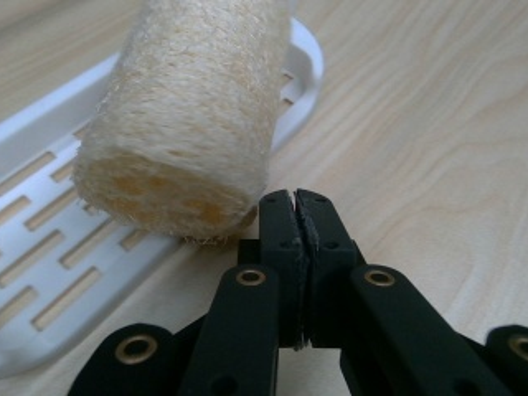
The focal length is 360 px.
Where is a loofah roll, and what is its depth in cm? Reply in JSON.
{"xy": [172, 165], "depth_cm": 8.1}
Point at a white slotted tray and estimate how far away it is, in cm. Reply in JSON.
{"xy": [28, 263], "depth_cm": 10.9}
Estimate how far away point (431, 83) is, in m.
0.163
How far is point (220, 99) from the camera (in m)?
0.088
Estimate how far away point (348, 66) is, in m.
0.162
